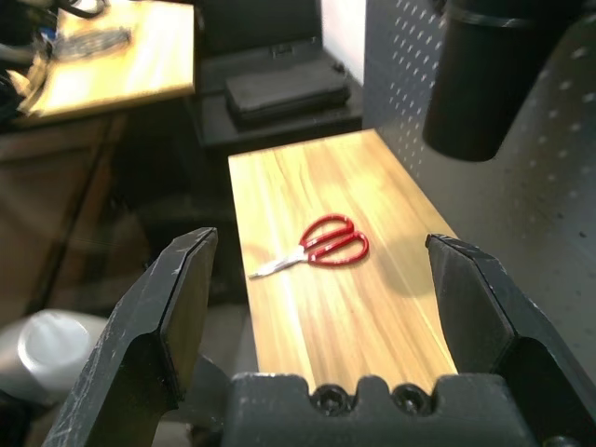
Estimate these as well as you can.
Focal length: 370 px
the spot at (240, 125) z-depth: 1002mm
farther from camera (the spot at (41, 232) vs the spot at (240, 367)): the spot at (41, 232)
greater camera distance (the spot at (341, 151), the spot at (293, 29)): the spot at (293, 29)
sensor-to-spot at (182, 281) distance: 94mm
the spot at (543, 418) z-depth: 72mm
